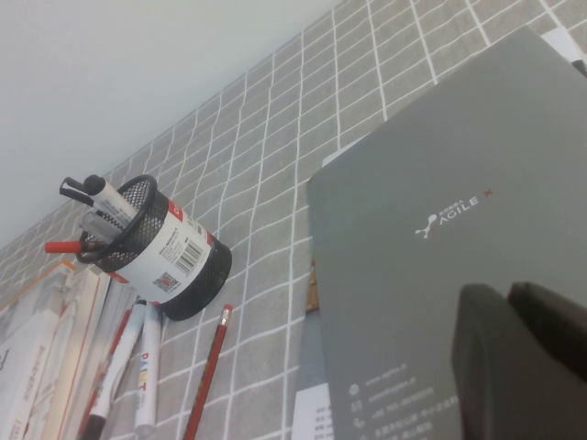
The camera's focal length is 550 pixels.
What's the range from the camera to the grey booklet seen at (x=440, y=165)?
377 millimetres
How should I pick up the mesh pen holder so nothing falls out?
Grip its sides and keep it upright
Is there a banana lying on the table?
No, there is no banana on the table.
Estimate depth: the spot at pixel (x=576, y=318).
91 millimetres
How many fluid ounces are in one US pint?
16 fluid ounces
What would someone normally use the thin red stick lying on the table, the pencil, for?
It is normally used for writing or drawing on paper.
